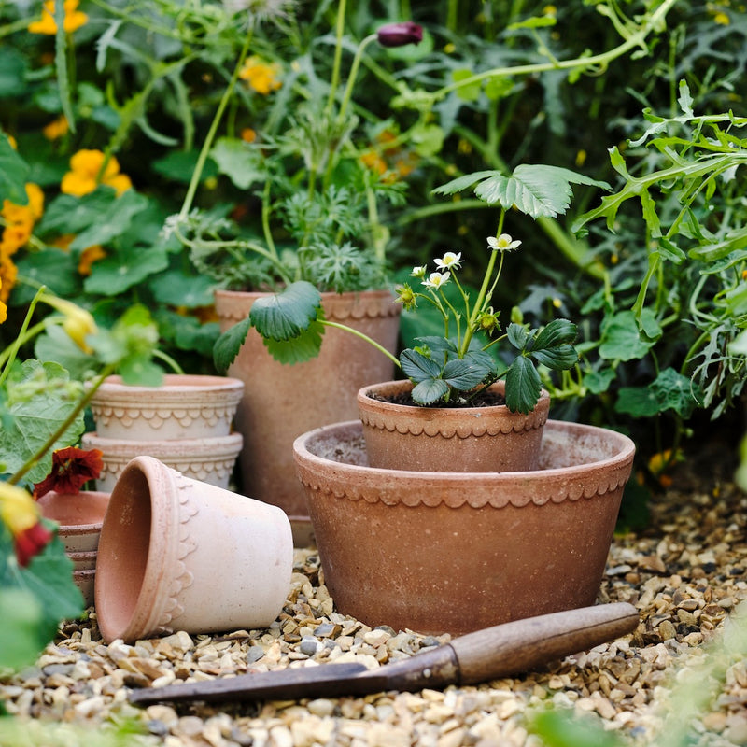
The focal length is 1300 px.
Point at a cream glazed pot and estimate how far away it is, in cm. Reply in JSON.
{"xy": [187, 557], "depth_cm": 83.6}
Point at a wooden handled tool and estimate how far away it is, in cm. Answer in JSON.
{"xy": [424, 666], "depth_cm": 77.9}
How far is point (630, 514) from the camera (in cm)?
111.9
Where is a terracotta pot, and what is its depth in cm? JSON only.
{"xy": [462, 530], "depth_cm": 84.6}
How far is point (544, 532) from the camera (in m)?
0.854
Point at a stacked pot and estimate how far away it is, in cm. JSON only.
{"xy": [168, 427], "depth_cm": 101.1}
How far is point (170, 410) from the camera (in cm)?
100.6
